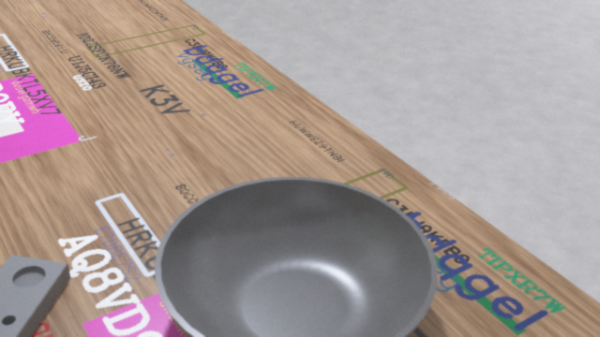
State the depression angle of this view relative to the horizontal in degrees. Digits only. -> 34
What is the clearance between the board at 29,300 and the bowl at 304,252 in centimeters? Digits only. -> 6
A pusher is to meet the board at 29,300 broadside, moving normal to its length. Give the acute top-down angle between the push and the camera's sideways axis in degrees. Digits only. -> 9
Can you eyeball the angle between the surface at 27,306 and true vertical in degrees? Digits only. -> 90
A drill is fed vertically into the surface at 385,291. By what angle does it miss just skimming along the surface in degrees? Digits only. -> 51
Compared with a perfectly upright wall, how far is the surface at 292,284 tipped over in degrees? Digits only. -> 90
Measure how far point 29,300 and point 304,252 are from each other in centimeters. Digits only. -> 15
